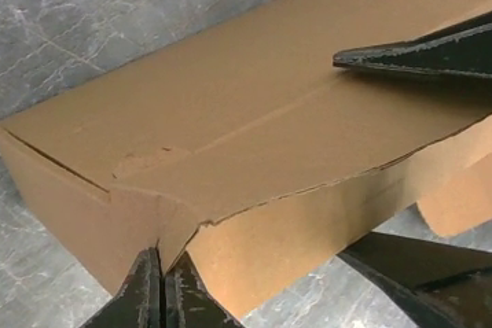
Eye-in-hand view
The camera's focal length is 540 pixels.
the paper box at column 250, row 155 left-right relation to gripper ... right
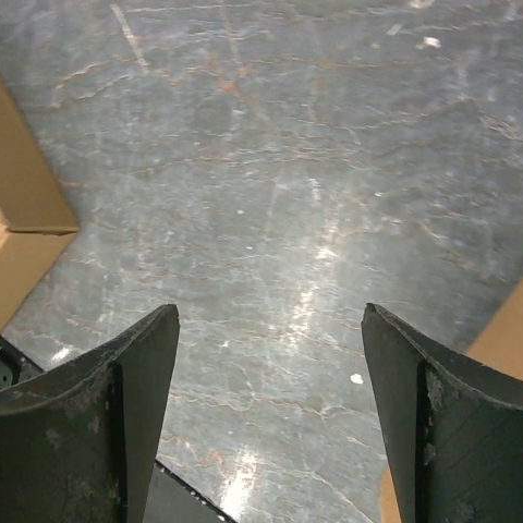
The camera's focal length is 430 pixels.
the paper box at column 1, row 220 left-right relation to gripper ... left
